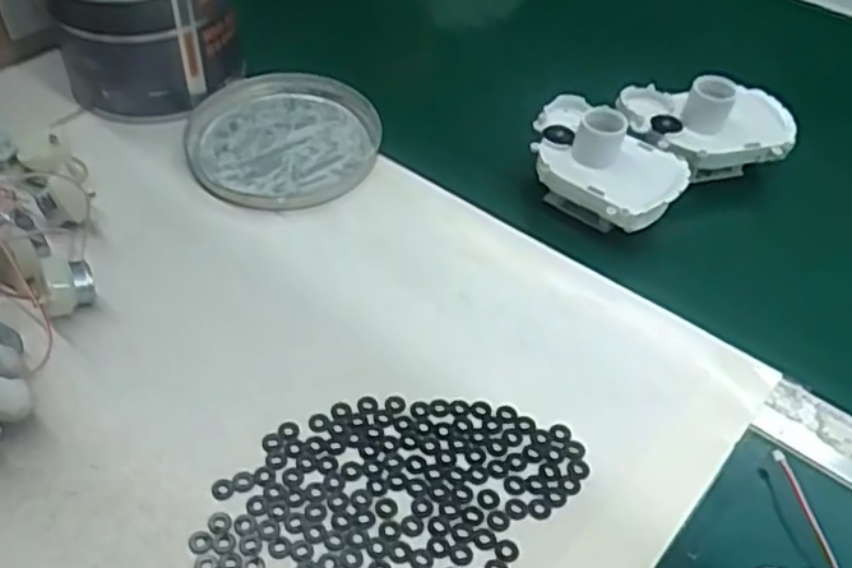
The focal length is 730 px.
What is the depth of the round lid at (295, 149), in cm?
49.9
